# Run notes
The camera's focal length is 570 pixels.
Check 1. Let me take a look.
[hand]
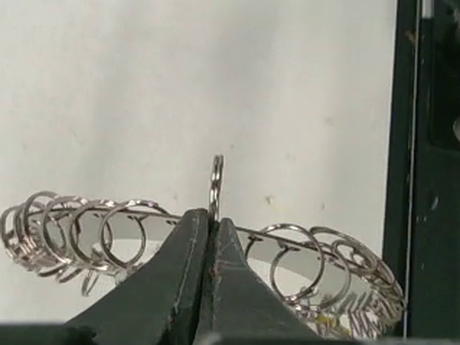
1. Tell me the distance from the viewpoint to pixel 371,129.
Roughly 547 mm
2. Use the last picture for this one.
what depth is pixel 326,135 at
Roughly 545 mm
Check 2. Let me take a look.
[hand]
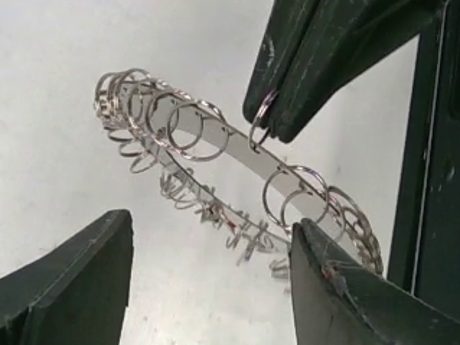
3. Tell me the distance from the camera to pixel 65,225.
Roughly 508 mm
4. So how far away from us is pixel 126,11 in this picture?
Roughly 578 mm
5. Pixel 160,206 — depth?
Roughly 514 mm
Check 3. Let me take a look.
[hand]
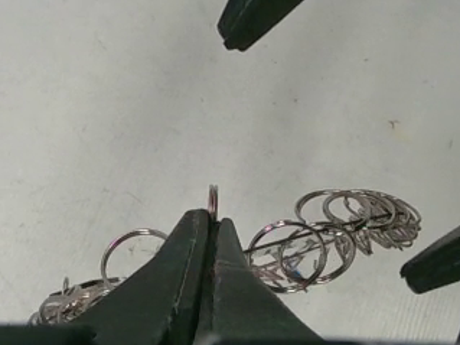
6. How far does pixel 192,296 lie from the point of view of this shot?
Roughly 91 mm
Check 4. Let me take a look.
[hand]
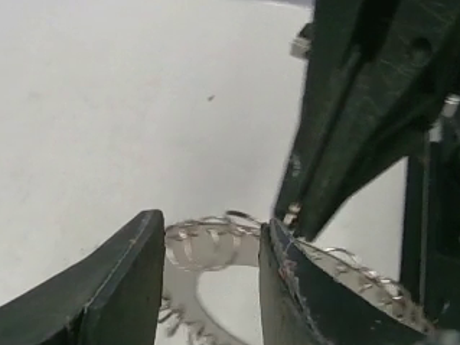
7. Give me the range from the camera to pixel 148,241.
Roughly 124 mm
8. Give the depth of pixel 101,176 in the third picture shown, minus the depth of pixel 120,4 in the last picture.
-292 mm
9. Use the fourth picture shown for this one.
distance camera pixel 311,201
Roughly 213 mm
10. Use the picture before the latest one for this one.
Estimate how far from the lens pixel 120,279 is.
Roughly 482 mm
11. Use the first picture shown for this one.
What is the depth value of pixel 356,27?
Roughly 584 mm
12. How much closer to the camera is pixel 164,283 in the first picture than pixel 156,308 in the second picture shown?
390 mm
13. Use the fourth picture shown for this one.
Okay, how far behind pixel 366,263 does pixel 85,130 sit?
Roughly 95 mm
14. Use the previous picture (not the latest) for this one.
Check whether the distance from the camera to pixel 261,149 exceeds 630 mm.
No
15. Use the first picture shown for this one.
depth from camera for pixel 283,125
Roughly 548 mm
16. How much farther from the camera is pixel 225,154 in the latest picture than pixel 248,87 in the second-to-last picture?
147 mm
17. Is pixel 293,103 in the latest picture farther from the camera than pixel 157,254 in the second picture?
Yes
